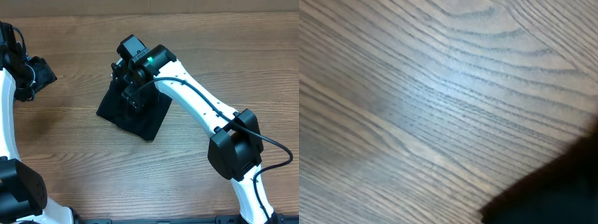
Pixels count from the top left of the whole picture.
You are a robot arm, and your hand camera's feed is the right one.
| the surface at (302, 189) depth | 26 centimetres |
| dist the surface at (302, 189) to the surface at (496, 33) | 20 centimetres |
| Euclidean distance the surface at (421, 221) to the surface at (534, 58) | 17 centimetres |
| range the surface at (327, 9) to the surface at (468, 68) | 12 centimetres |
| camera range to the surface at (421, 221) | 29 centimetres |
| the surface at (534, 58) depth value | 29 centimetres |
| the surface at (327, 9) z distance from camera | 24 centimetres |
